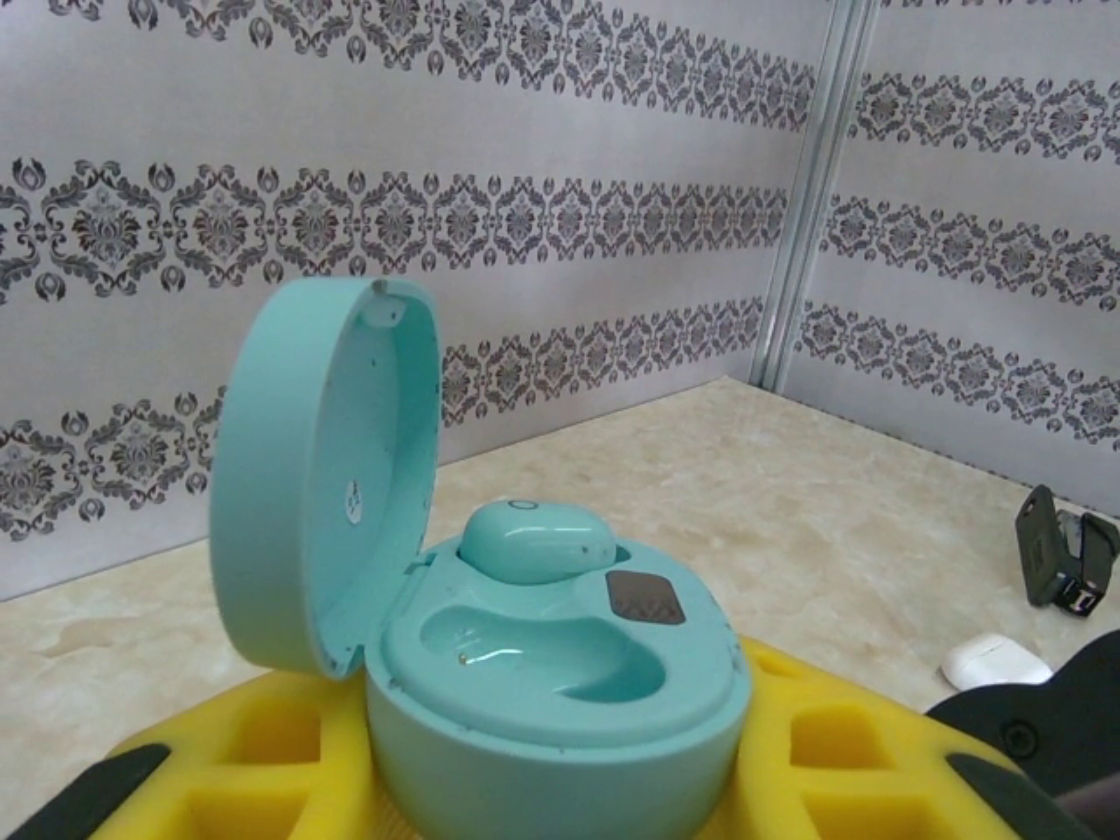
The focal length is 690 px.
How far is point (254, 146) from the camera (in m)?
0.40
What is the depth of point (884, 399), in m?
0.85
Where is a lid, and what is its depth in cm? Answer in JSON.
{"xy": [277, 552], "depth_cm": 5.2}
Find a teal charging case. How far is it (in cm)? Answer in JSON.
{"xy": [592, 625], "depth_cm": 7.4}
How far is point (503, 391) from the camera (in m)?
0.62
